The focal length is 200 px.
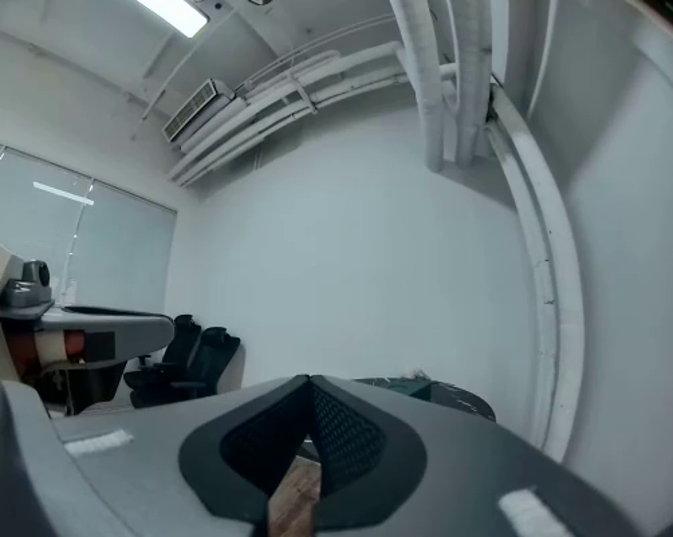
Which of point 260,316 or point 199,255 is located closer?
point 260,316

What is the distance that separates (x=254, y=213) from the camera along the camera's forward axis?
1.770m

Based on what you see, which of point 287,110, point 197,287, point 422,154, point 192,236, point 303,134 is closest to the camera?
point 422,154

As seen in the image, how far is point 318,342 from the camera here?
1.269m

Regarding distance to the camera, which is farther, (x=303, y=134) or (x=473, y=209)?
(x=303, y=134)

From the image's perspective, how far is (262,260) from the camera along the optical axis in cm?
160.4

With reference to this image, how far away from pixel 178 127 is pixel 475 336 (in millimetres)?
2857

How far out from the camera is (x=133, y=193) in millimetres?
1488

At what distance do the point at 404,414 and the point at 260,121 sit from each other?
2042mm

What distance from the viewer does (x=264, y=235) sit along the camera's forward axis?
1.653 meters

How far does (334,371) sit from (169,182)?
275.8 cm

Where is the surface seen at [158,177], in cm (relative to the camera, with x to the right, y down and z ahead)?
(-206.5, -112.4, 179.1)

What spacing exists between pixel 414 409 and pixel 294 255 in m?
1.462

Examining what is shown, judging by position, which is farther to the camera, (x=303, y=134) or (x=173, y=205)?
(x=173, y=205)

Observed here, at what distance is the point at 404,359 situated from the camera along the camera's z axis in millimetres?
1049

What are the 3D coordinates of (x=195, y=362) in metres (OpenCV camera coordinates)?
(-1.200, 0.801, 1.393)

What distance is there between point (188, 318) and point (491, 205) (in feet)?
8.806

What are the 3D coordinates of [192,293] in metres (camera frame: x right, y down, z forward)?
(-1.640, 0.279, 1.978)

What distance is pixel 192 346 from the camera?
5.229 ft

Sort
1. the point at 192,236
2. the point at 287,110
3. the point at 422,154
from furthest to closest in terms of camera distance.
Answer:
the point at 192,236 → the point at 287,110 → the point at 422,154

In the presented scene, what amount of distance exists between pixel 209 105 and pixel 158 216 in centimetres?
135.4

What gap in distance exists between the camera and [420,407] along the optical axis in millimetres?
70

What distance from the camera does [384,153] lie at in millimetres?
1349
